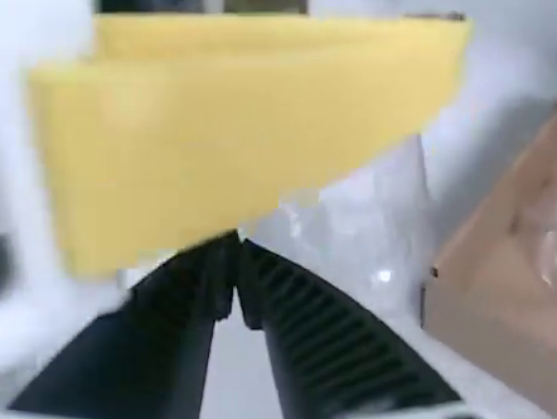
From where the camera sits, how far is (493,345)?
232 millimetres

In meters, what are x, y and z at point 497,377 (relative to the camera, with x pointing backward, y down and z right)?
(-0.241, 0.071, 0.092)

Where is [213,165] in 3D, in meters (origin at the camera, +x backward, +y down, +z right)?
(-0.084, -0.006, -0.010)

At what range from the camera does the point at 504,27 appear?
1.111ft

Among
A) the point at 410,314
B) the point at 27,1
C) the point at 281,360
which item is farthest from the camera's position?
the point at 410,314

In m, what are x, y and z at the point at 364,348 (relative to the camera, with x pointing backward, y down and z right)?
(-0.100, 0.024, 0.015)

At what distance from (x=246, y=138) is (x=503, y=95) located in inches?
10.51

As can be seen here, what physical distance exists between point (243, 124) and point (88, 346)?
47mm

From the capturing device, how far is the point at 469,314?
0.232 meters

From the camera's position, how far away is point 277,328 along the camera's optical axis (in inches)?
4.17

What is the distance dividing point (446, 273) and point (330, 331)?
0.148 m

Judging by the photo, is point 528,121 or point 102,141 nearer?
point 102,141

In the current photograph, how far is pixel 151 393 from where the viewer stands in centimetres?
8.8

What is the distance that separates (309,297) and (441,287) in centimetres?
13.3

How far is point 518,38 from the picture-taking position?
1.090 ft

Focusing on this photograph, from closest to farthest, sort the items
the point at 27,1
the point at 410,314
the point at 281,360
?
the point at 27,1 < the point at 281,360 < the point at 410,314

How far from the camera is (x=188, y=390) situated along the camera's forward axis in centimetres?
9.7

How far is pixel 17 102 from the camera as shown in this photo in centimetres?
7.1

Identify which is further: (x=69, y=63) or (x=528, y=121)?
(x=528, y=121)

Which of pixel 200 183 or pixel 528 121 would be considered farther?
pixel 528 121

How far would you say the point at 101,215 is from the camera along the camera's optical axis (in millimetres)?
77

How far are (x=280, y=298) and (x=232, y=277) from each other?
0.019m
